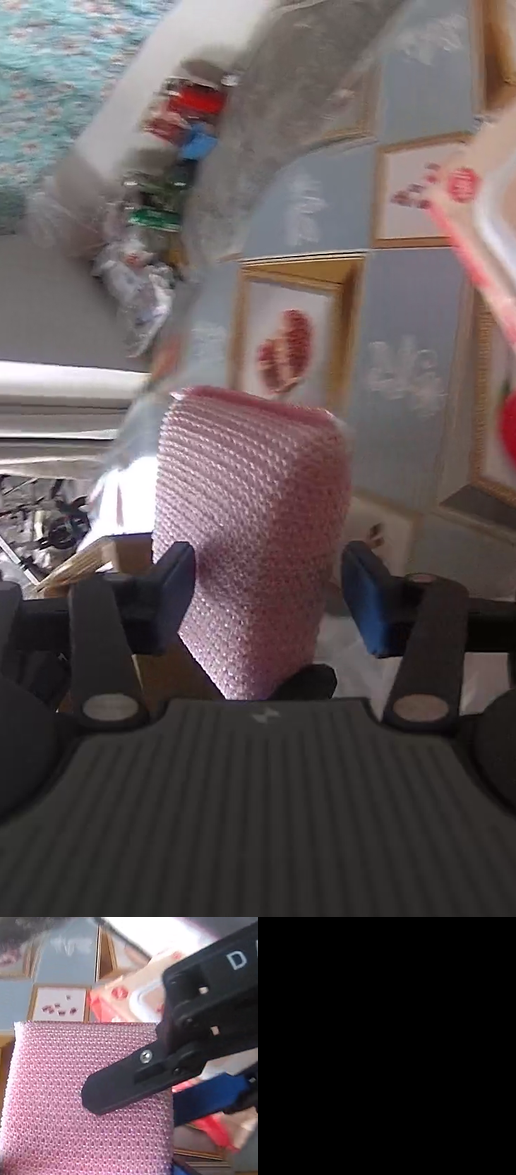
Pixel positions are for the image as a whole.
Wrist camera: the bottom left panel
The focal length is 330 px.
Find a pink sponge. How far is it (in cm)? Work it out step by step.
Pixel: (84, 1119)
Opposite edges: (0, 1123), (172, 1127)
Size in the image = √((172 - 0)² + (1127 - 1123)²) = 172 px
Physical size ≈ 7.5 cm
Depth = focal length × physical size / size in the image = 330 × 7.5 / 172 = 14.4 cm
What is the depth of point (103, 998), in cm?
28.6
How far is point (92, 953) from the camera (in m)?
0.396
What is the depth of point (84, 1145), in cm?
13.7
